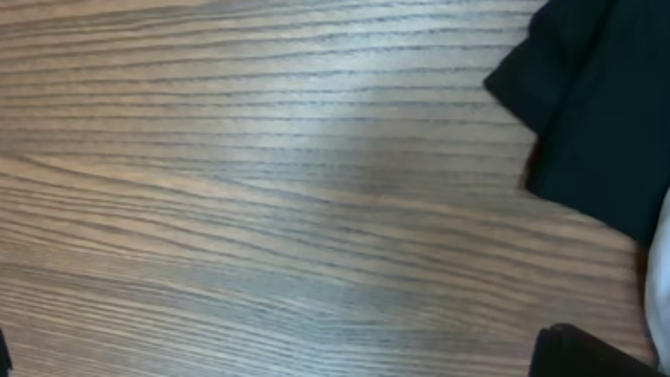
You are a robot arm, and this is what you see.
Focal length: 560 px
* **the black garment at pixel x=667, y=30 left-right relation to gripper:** right
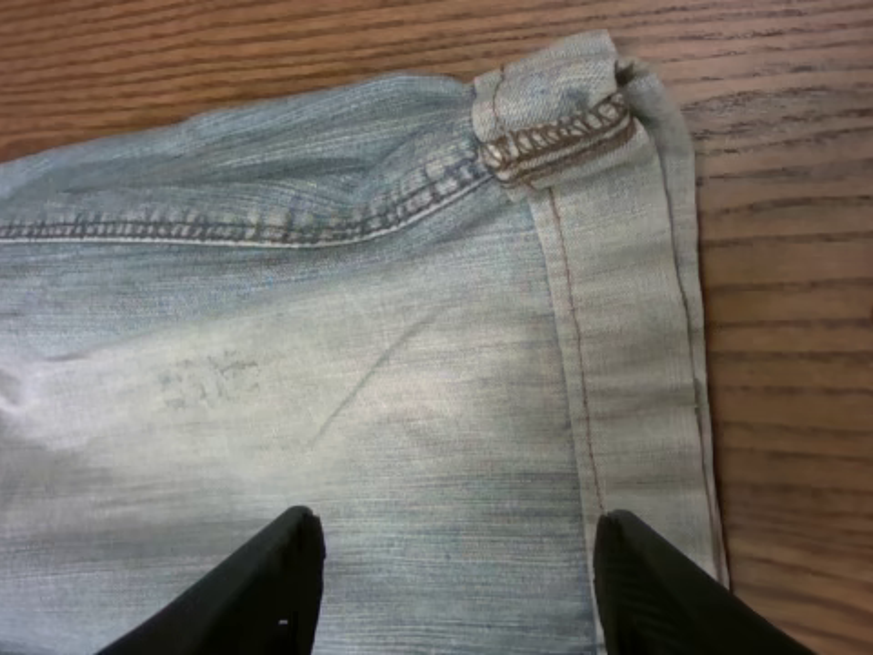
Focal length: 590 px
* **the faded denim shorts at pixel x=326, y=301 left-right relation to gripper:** left
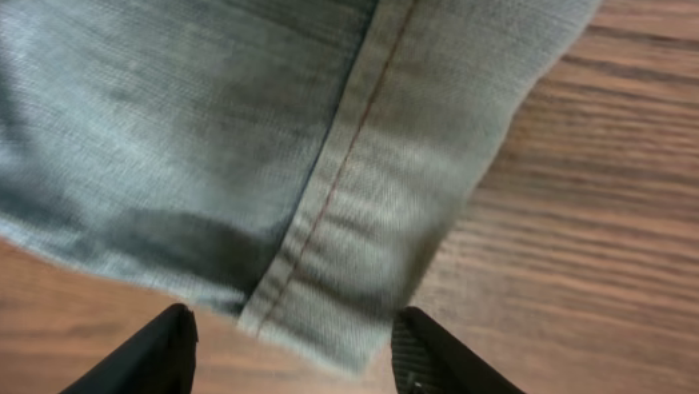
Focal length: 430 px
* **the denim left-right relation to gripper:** left
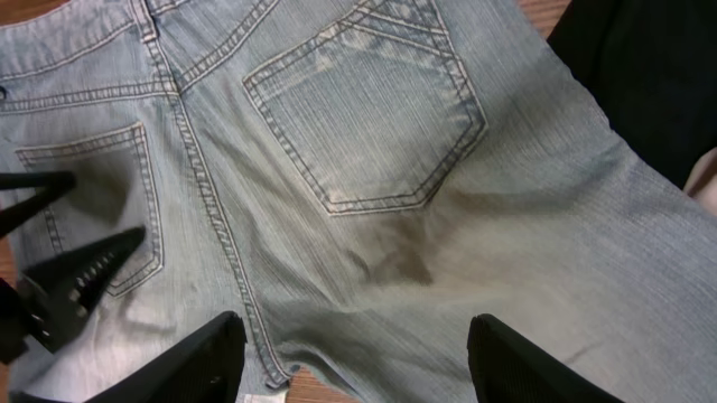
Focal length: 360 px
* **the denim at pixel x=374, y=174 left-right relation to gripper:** right
